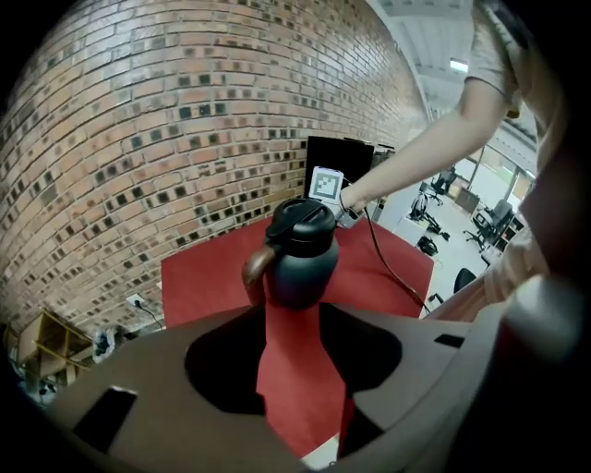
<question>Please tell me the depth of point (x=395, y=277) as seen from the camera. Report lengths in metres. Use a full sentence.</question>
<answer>The distance between the lens and point (x=395, y=277) is 0.341 m.</answer>
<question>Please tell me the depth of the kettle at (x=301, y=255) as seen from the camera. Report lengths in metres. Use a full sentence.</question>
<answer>The distance between the lens and the kettle at (x=301, y=255) is 0.189 m.</answer>
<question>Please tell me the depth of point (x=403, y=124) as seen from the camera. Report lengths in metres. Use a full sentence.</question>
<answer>The distance between the lens and point (x=403, y=124) is 1.547 m.</answer>
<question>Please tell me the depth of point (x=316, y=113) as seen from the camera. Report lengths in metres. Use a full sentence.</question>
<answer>The distance between the lens and point (x=316, y=113) is 0.675 m.</answer>
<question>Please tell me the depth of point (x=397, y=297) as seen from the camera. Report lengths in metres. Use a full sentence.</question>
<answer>The distance between the lens and point (x=397, y=297) is 0.299 m.</answer>
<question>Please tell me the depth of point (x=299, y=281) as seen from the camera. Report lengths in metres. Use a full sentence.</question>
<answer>The distance between the lens and point (x=299, y=281) is 0.198 m.</answer>
